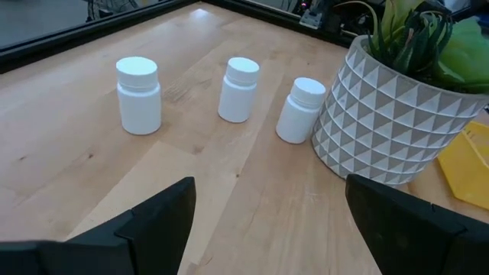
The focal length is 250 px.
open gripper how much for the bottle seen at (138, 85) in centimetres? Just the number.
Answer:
3.7
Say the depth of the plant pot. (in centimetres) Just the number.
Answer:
21.4
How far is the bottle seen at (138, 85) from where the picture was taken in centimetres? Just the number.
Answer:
22.3
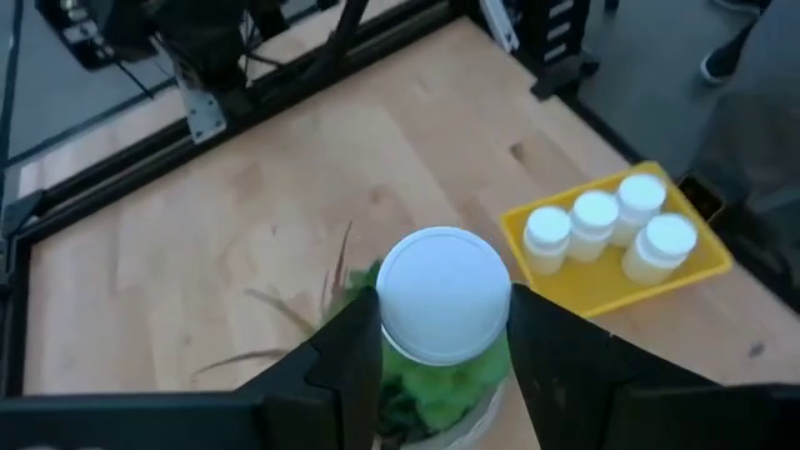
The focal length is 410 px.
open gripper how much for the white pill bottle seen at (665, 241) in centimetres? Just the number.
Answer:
4.1
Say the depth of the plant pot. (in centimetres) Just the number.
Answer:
24.6
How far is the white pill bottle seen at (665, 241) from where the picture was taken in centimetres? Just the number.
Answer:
32.1
